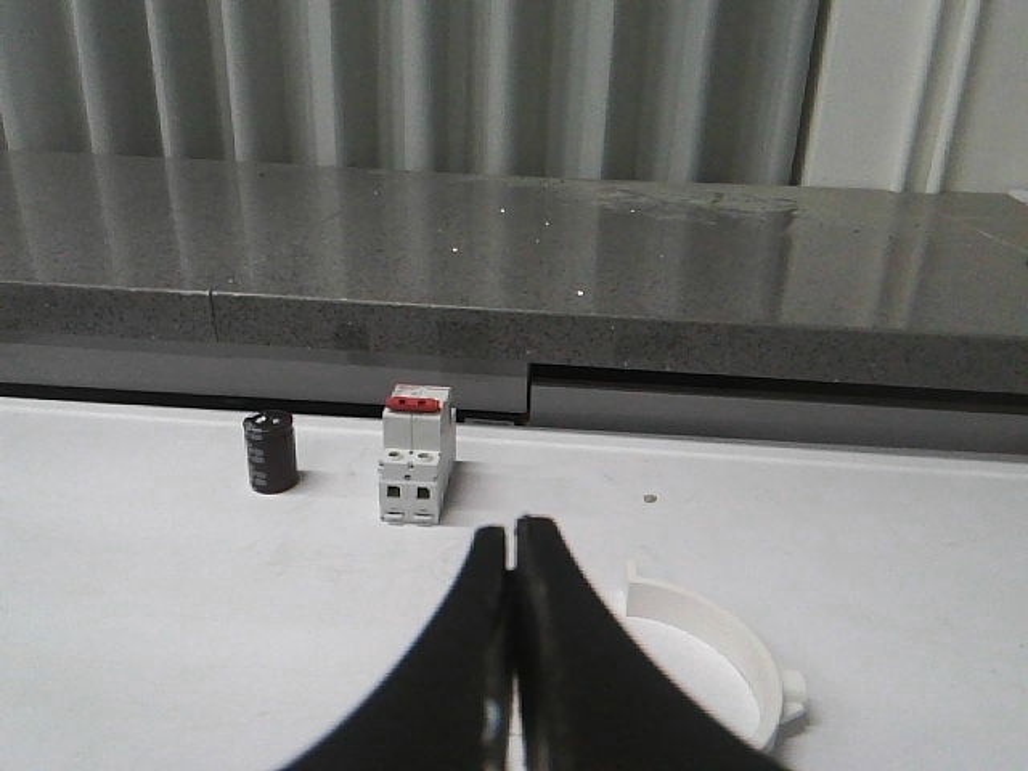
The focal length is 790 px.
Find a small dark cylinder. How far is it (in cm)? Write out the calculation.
Position in the image: (269, 434)
Opposite edges: (266, 412), (275, 492)
Size in the image = √((275 - 266)² + (492 - 412)²) = 81 px
True size ≈ 5.2 cm
Distance from the camera = focal length × true size / size in the image = 790 × 5.2 / 81 = 50.7 cm
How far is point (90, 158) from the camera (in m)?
1.07
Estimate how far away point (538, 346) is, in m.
0.56
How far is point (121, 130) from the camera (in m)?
1.10
